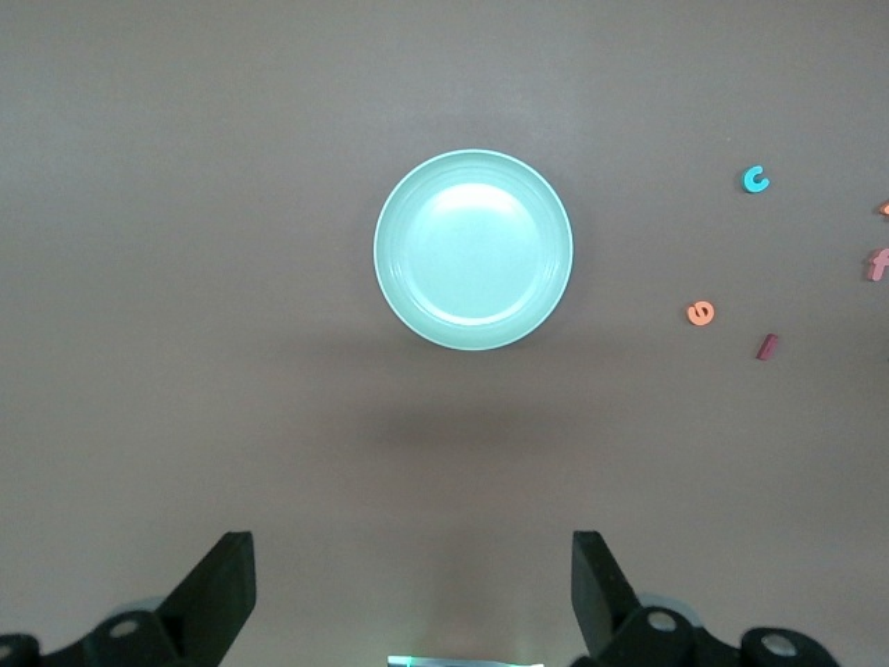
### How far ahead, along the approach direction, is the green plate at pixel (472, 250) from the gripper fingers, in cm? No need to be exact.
40

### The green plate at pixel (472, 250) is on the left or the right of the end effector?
right

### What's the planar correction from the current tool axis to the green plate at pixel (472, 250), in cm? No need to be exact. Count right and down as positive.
[3, -12]

